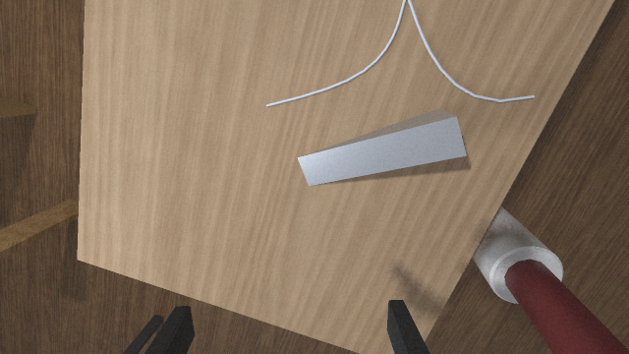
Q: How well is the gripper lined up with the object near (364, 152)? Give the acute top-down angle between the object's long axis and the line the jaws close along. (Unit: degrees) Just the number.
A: 20
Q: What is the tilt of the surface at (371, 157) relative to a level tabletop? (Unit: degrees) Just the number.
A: 21
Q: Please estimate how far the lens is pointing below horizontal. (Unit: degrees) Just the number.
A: 70
